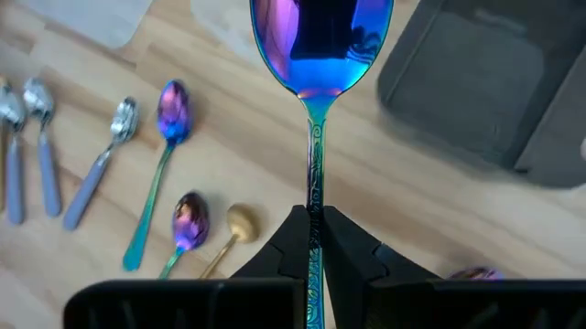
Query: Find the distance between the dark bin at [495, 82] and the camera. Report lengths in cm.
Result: 25.8
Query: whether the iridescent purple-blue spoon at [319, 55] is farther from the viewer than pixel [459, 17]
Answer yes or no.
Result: No.
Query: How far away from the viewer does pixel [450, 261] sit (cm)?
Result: 25.1
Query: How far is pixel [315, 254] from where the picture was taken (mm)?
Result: 97
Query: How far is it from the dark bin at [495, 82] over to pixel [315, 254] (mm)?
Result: 255
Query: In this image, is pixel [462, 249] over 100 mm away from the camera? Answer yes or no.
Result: Yes.
